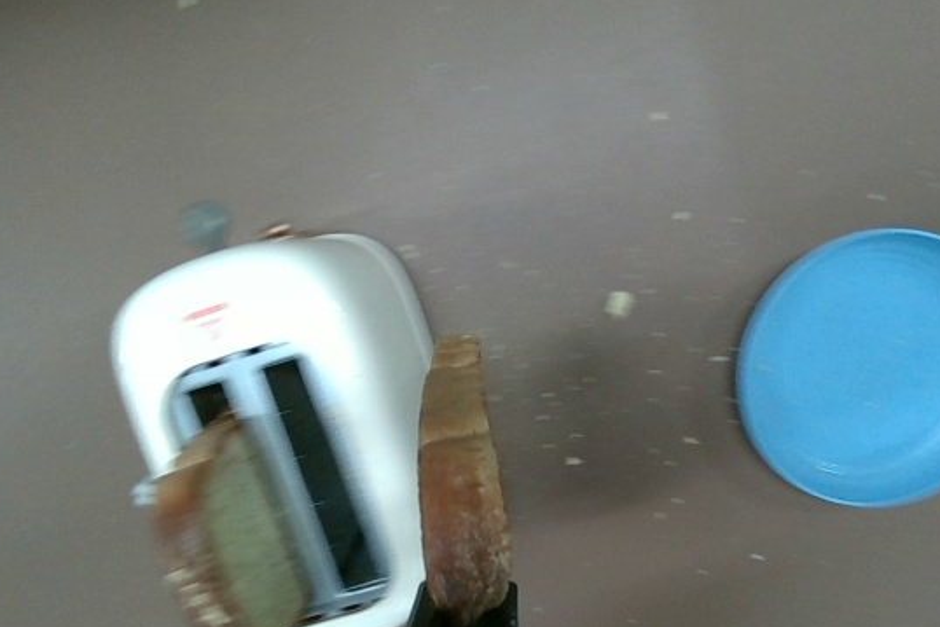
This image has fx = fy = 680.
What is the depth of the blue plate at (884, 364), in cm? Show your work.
Physical size ~ 19.9 cm
Edges: (884, 229), (884, 505)
Size in the image = 505 - 229 = 276 px
Depth = focal length * physical size / size in the image = 680 * 19.9 / 276 = 49.0 cm
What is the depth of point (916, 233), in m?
0.455
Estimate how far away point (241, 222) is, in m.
0.482
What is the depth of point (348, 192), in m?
0.478
